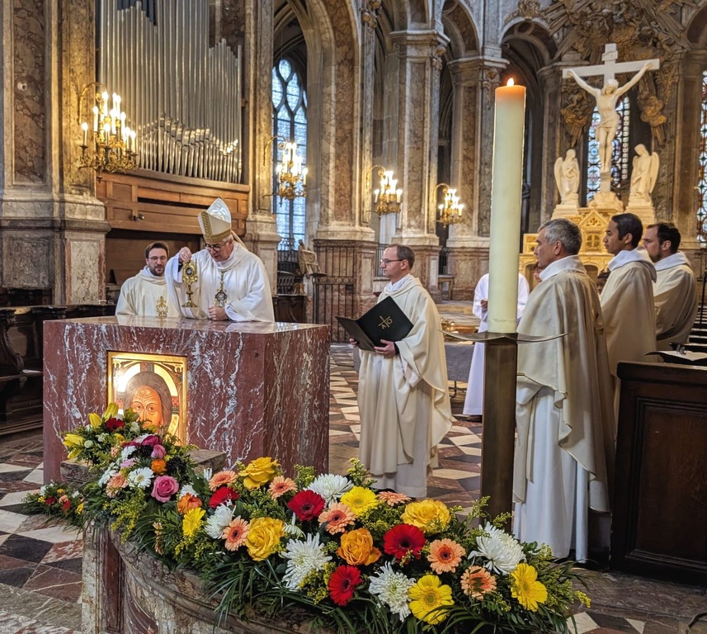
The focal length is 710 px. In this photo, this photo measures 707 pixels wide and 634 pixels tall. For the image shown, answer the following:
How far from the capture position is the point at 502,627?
55.8 inches

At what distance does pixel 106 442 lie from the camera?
2734 mm

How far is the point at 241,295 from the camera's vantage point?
5078 millimetres

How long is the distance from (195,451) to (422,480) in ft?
7.49

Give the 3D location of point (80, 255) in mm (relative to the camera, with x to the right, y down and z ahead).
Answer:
(-3107, -699, 8125)

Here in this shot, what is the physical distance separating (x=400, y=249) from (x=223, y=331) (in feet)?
4.84

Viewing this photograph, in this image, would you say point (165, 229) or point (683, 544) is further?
point (165, 229)

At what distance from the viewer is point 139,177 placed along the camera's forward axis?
9.43 metres

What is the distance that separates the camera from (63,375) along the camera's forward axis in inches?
172

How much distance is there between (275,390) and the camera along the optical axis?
12.9 feet

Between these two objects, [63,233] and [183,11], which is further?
[183,11]

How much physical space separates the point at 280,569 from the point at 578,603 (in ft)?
7.07

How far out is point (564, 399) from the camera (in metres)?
3.58

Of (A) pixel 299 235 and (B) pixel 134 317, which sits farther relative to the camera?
(A) pixel 299 235

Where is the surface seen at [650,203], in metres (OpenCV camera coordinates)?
(6.78, -2.59, 16.31)

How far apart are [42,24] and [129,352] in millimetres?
5395

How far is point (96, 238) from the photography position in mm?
8344

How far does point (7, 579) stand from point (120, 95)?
6.71m

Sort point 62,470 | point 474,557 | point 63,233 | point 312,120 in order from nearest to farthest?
point 474,557, point 62,470, point 63,233, point 312,120

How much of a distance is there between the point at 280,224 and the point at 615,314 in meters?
18.7

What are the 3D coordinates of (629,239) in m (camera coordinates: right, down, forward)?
(1.68, -0.47, 4.35)

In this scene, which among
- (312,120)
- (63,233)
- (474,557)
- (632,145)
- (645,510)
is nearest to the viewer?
(474,557)

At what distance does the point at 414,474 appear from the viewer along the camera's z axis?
4871 millimetres
